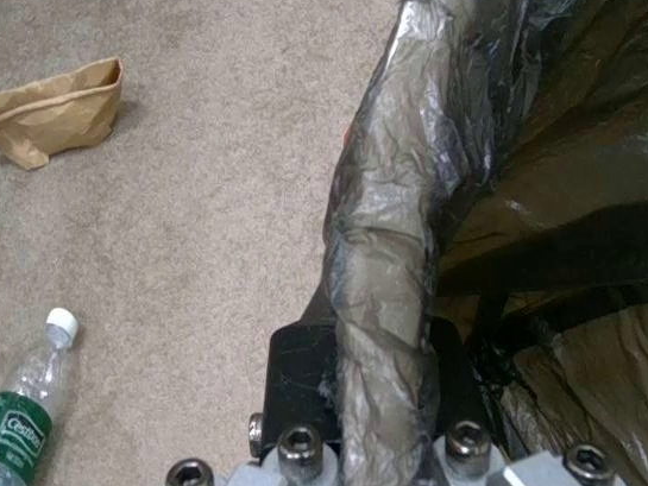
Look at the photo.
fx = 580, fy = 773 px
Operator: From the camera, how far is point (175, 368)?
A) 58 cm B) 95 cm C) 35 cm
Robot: A
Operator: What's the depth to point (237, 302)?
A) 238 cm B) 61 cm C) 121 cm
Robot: B
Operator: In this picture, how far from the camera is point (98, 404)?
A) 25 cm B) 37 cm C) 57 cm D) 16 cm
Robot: C
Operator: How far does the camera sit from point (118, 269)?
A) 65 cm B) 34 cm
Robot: A
